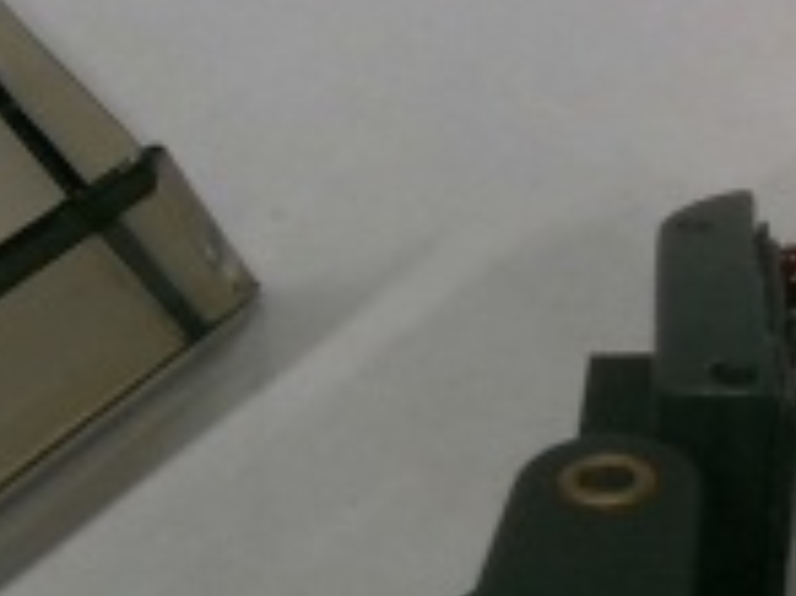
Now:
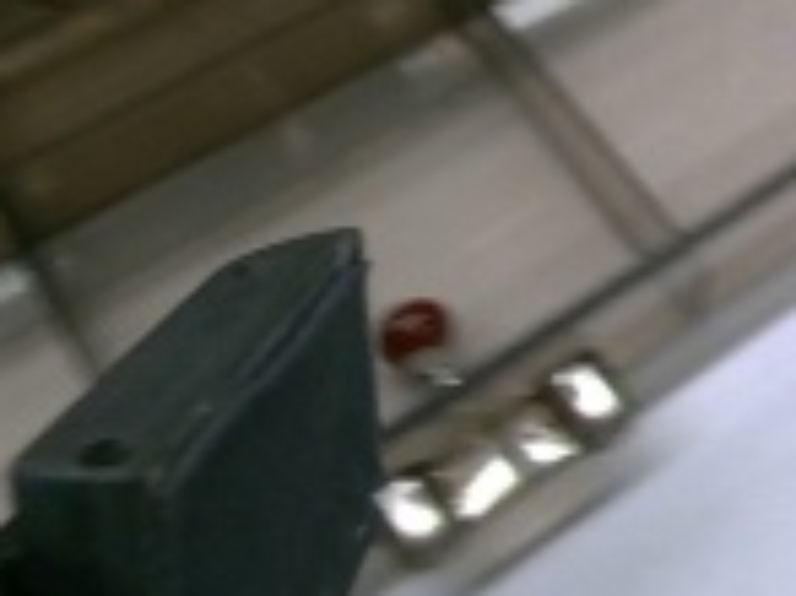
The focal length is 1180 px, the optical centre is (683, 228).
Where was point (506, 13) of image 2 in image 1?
out of view
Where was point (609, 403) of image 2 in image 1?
out of view
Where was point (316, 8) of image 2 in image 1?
out of view
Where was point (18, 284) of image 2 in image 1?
out of view
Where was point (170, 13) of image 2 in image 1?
out of view
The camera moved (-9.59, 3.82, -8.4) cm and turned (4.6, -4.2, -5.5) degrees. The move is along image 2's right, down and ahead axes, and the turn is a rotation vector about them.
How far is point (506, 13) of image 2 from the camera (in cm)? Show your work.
In image 1: out of view, so can't triangulate
Depth ~ 19.8 cm
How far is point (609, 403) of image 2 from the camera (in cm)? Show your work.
In image 1: out of view, so can't triangulate
Depth ~ 14.8 cm
